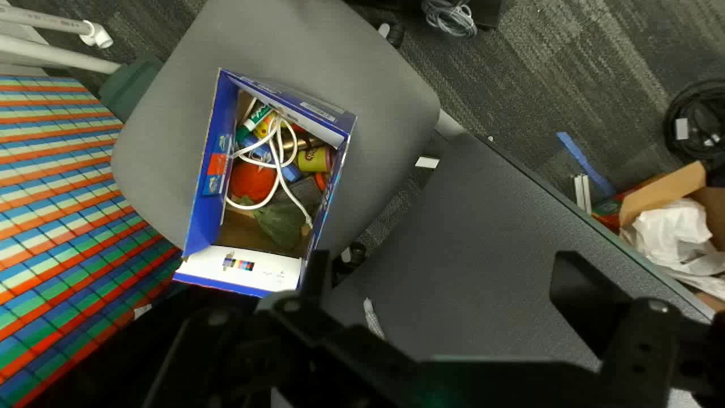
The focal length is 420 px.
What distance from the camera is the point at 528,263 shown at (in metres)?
0.37

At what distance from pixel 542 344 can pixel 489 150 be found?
0.739 feet

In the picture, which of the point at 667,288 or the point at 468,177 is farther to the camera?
the point at 468,177

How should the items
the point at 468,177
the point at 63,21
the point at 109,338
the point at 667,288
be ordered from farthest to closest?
the point at 63,21 > the point at 109,338 > the point at 468,177 > the point at 667,288

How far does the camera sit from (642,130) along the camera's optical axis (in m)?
1.20

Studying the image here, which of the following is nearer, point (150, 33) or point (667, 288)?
point (667, 288)

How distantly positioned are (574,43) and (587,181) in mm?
386

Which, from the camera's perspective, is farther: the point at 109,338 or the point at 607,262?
the point at 109,338

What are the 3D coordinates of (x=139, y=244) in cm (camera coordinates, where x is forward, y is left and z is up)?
(80.0, 43.2, -7.3)

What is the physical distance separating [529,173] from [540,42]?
912 millimetres

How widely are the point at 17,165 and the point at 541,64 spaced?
4.028 feet

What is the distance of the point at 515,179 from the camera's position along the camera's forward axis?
0.42m

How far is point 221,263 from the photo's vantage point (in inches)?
21.71

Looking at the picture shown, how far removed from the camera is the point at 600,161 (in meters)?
1.23

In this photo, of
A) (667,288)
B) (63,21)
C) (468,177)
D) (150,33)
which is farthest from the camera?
(150,33)

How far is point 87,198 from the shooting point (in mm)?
784

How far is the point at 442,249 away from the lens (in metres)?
0.49

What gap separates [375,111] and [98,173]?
0.60m

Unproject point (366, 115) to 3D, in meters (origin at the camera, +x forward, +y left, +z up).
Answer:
(0.693, -0.003, 0.152)

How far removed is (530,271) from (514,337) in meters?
0.06

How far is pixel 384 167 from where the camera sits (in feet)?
2.36

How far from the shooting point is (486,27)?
1.12 metres

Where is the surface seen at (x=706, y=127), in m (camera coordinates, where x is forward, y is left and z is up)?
(1.150, -0.944, 0.219)
